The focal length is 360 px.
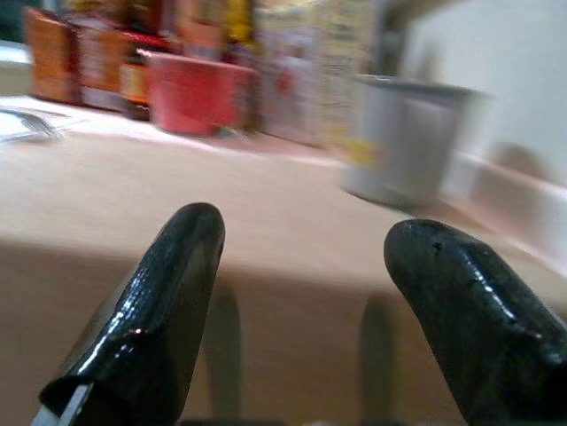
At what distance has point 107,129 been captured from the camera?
387 millimetres

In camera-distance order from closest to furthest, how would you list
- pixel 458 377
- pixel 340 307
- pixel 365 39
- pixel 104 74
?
pixel 458 377, pixel 340 307, pixel 365 39, pixel 104 74

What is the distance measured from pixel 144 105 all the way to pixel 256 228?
39.2cm

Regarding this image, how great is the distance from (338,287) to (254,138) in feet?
1.223

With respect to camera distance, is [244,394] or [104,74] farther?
[104,74]

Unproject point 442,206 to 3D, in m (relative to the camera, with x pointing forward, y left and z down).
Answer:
(0.251, -0.112, -0.002)

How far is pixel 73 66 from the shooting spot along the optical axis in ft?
1.721

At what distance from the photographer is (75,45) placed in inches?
20.23

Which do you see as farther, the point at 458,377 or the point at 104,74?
the point at 104,74

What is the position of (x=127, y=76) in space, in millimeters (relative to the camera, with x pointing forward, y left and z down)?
(483, 212, -179)

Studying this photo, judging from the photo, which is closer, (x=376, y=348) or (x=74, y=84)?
(x=376, y=348)

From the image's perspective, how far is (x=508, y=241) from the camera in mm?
207

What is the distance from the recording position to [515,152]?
10.18 inches

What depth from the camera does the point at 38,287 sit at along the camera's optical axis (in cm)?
13.9

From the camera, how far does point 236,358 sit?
14.8 centimetres

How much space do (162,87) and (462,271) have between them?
0.408 m

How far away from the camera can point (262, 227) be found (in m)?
0.177

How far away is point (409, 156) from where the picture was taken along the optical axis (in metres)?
0.225

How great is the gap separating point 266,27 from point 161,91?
17.8 centimetres

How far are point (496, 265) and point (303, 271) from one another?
0.080m

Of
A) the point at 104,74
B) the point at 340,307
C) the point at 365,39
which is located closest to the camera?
the point at 340,307

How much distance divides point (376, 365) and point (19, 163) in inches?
9.46

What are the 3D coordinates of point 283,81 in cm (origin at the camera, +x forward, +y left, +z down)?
(48.1, -0.1, -17.2)
